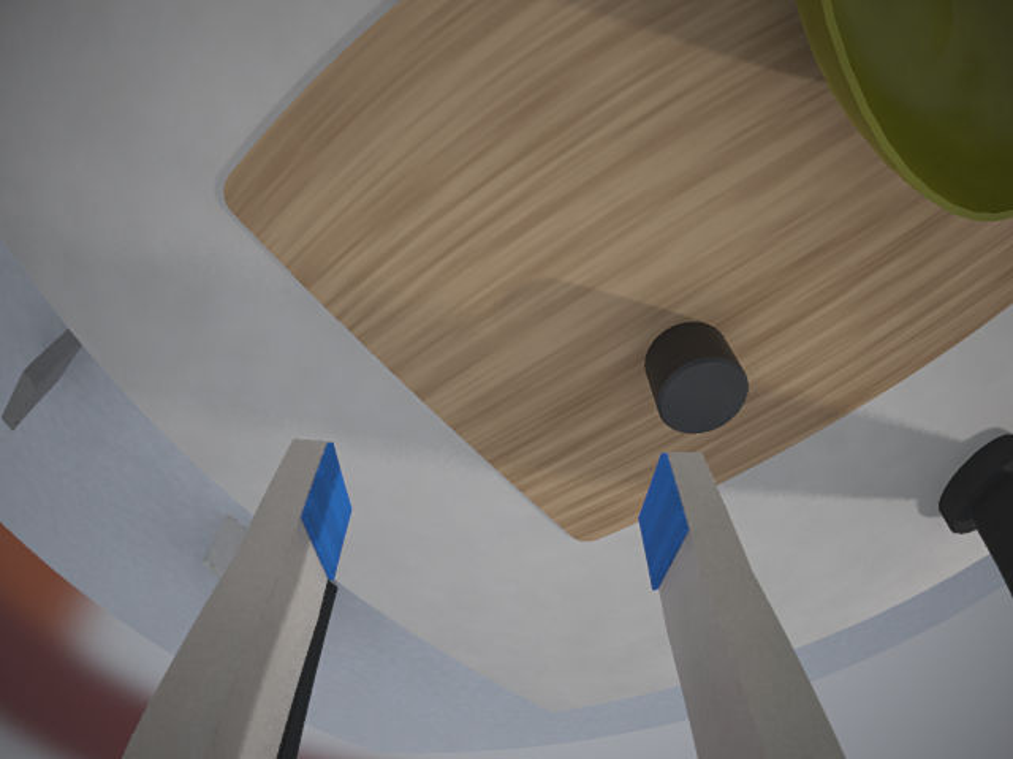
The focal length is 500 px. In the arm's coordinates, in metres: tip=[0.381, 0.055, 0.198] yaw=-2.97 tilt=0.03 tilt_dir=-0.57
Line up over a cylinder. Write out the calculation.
Cylinder: pixel (695, 378)
Where the gripper would land: (509, 270)
Offset right in the picture ≈ 0.071 m
Offset up in the picture ≈ -0.026 m
Picture right, in the arm's axes = (cos(yaw), sin(yaw)) = (cos(-2.97), sin(-2.97)) = (-0.985, -0.171)
Picture up, in the arm's axes = (-sin(yaw), cos(yaw)) = (0.171, -0.985)
Move = offset right · picture right + offset up · picture up = 0.071 · (-0.985, -0.171) + (-0.026) · (0.171, -0.985) = (-0.074, 0.013) m
Target = tip + move = (0.381, 0.055) + (-0.074, 0.013) = (0.307, 0.068) m
Length of the move = √((-0.074)² + 0.013²) = 0.075 m
Lined up before moving (within 0.02 m)? 0.075 ≥ 0.02, so no
